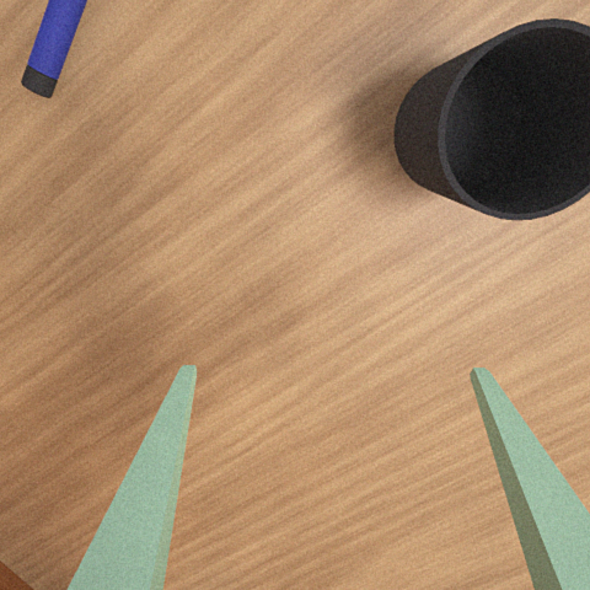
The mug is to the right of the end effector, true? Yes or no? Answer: yes
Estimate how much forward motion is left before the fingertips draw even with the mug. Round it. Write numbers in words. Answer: nineteen centimetres
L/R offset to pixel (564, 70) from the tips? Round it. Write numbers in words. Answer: twelve centimetres to the right
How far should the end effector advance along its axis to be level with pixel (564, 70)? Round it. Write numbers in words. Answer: fourteen centimetres
